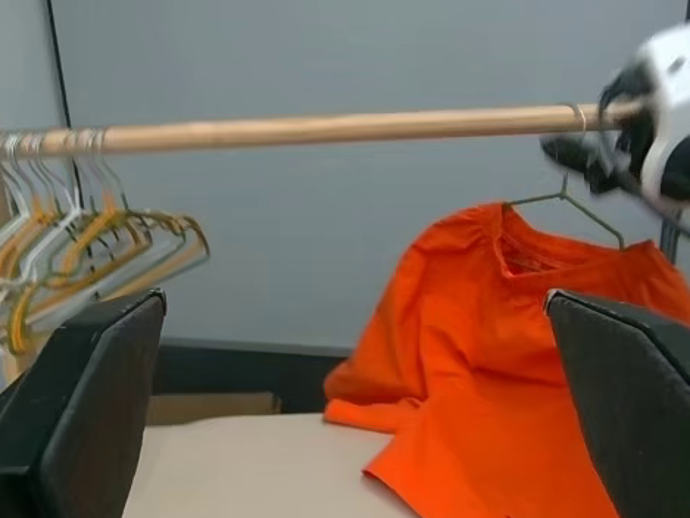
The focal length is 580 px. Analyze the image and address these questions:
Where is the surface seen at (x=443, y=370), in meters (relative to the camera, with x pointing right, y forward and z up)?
(0.105, 0.633, -0.120)

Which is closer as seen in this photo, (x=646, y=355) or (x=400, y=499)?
(x=646, y=355)

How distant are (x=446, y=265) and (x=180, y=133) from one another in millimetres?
326

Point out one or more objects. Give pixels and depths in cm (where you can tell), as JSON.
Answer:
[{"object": "shorts", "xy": [523, 367], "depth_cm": 58.9}, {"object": "wire hanger", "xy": [580, 206]}]

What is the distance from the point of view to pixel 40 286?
516mm

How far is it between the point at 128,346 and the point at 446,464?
475mm

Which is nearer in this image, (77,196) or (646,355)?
(646,355)

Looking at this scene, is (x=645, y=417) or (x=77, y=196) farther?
(x=77, y=196)

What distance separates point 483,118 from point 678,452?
519mm

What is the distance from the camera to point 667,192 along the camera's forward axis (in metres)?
0.41

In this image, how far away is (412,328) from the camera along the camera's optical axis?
0.67 metres

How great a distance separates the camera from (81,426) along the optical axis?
0.212 feet

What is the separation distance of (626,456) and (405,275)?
1.979 feet

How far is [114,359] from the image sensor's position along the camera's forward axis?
0.07 metres

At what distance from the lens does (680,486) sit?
7.2 cm

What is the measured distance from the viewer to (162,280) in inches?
26.15

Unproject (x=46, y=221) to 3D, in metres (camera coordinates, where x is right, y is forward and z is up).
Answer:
(-0.306, 0.571, 0.039)

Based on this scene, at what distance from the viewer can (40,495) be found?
0.06 m
